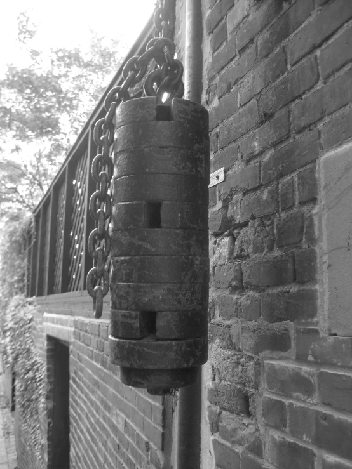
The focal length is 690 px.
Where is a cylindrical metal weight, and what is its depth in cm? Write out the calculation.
Location: (160, 244)
Endpoints: (157, 391), (162, 105)
Span in pixels = √((162 - 157)² + (391 - 105)²) = 286 px
Actual span ≈ 58.5 cm
Distance = focal length · actual span / span in pixels = 690 · 58.5 / 286 = 141.1 cm
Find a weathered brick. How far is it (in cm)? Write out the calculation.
Location: (290, 87)
Endpoints: (260, 111), (317, 65)
Span in pixels = √((317 - 260)² + (111 - 65)²) = 73 px
Actual span ≈ 15.1 cm
Distance = focal length · actual span / span in pixels = 690 · 15.1 / 73 = 142.7 cm
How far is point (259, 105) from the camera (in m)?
1.51
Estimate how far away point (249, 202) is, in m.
1.53
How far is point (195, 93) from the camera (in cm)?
179.3
